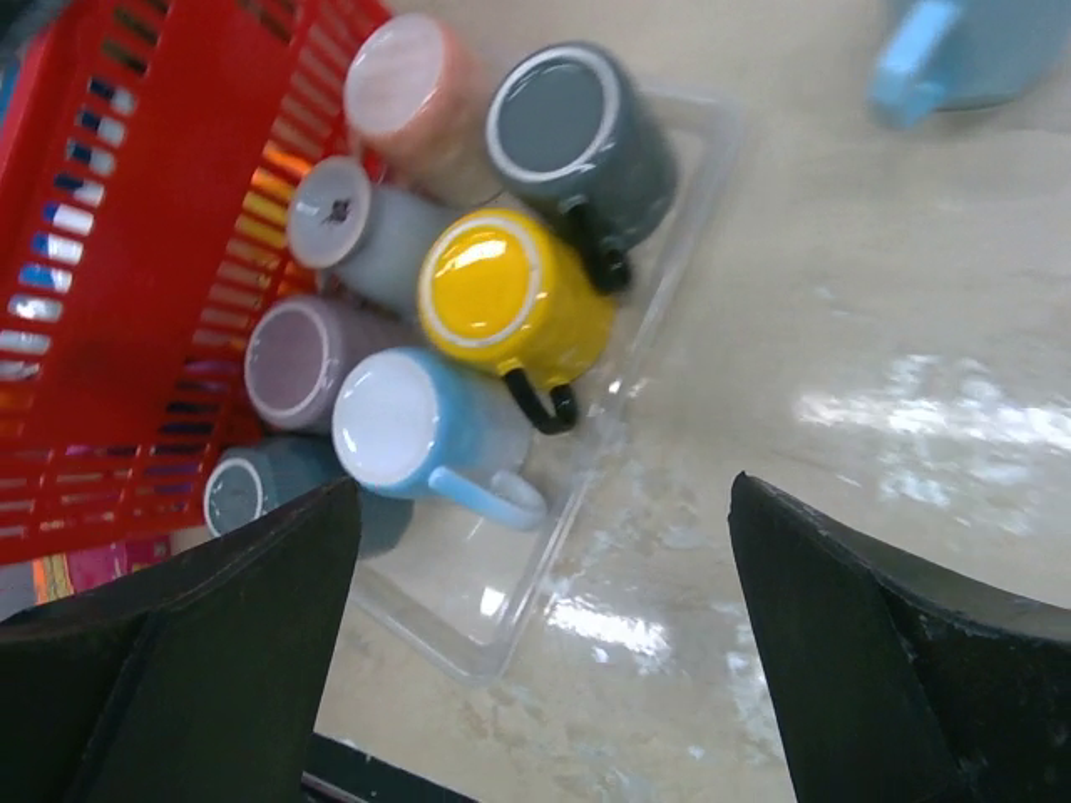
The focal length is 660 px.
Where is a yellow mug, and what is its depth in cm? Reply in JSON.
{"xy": [507, 301], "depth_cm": 33.2}
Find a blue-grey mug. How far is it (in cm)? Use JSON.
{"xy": [958, 54], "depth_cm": 27.1}
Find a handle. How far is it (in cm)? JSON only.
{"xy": [511, 502], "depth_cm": 37.6}
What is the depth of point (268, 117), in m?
0.382
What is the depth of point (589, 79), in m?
0.323
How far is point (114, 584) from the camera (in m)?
0.087
